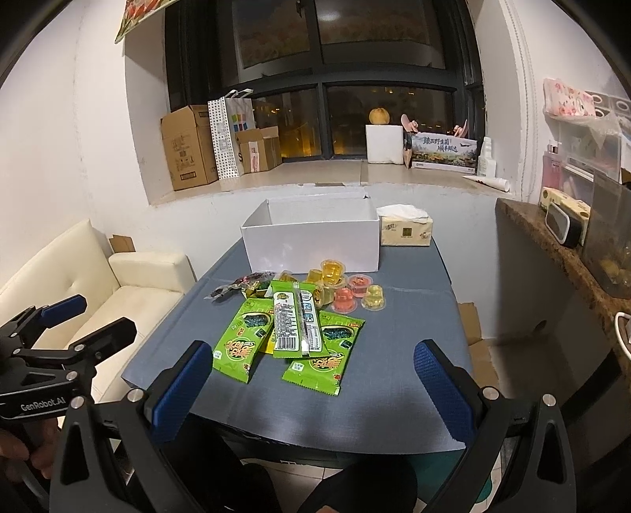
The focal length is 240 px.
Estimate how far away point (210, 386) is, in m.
0.313
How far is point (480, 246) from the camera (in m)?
0.696
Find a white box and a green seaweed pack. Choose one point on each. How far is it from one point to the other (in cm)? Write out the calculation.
White box: pixel (292, 234), depth ≈ 48.3 cm
Green seaweed pack: pixel (296, 330), depth ≈ 34.2 cm
Offset in the image plane ≈ 16.1 cm
Depth offset = 48.3 − 34.2 = 14.1 cm
Straight-line distance = √(offset in the image plane² + depth offset²) = √(16.1² + 14.1²) = 21.4 cm
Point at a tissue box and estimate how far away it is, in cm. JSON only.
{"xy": [397, 232], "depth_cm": 57.5}
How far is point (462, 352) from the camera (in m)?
0.311
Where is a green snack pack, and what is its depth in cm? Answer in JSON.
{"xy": [239, 342], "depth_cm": 35.2}
